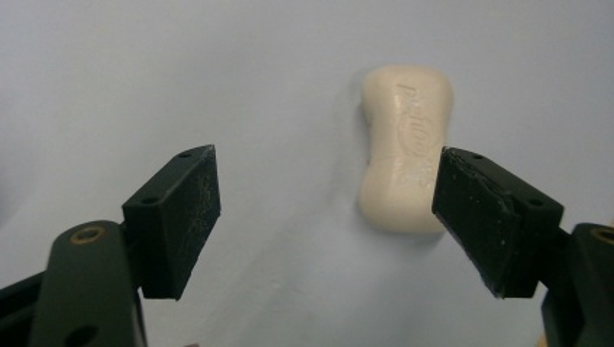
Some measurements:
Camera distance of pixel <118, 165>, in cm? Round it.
19 cm
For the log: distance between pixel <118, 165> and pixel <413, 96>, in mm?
173 mm
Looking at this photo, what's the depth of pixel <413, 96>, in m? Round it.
0.16 m
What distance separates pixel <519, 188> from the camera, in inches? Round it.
3 in
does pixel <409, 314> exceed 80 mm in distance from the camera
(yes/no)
yes
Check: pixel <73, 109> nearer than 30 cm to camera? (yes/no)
yes
